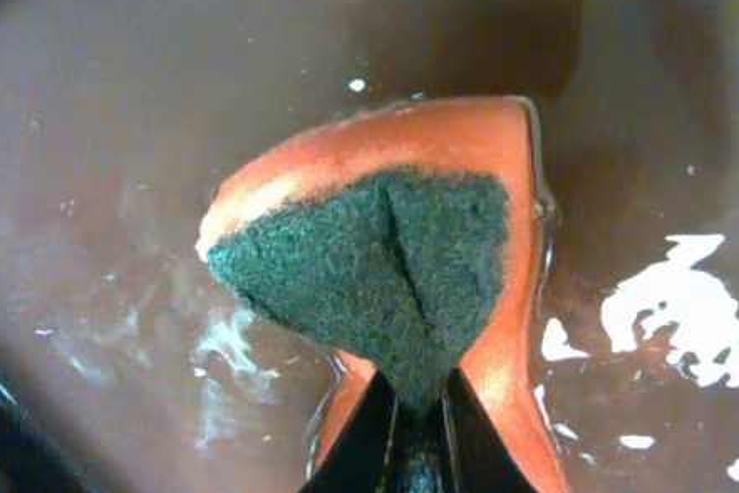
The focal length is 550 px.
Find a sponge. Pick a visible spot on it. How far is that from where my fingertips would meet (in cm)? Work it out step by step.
Where the fingertips would meet: at (416, 394), depth ≈ 9.5 cm
Sponge: at (367, 265), depth ≈ 8.3 cm
Forward = object depth - fingertip depth = 8.3 - 9.5 = -1.2 cm
Right of the fingertips ≈ -0.7 cm
Down from the fingertips ≈ -2.4 cm
Straight-line distance = √(forward² + right² + down²) = √((-1.2)² + (-0.7)² + (-2.4)²) = 2.8 cm
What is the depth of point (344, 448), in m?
0.064
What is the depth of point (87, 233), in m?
0.107
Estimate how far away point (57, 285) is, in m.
0.112
